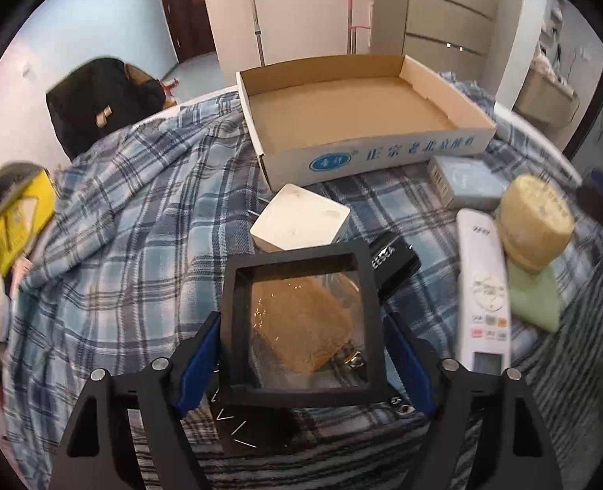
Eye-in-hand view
From the viewpoint of this photo, the surface at x=415, y=298 is 0.139 m away.
From the viewpoint of this photo, the surface at x=189, y=295 is 0.140 m away.
From the viewpoint of this photo, the surface at x=436, y=381 is 0.059 m away.
From the viewpoint of this photo, the surface at x=168, y=367 is 0.065 m away.
From the viewpoint of this photo, the surface at x=402, y=162 is 0.186 m away.
From the viewpoint of this photo, the surface at x=478, y=245 is 0.139 m away.
The surface at x=161, y=392 is at a depth of 0.054 m.
The actual distance between the surface at x=168, y=367 and the surface at x=189, y=295 is close to 0.080 m.
